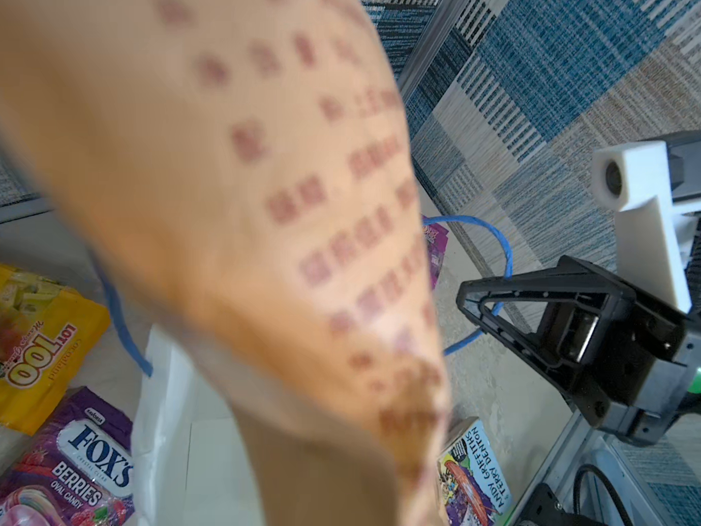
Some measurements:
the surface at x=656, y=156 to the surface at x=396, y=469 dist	19.7 cm.
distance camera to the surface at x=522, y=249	70.2 cm.
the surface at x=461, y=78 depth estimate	66.7 cm.
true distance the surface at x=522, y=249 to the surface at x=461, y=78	35.0 cm.
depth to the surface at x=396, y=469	7.2 cm.
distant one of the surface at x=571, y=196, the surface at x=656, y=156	The surface at x=571, y=196.
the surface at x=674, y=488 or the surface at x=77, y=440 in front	The surface at x=77, y=440.
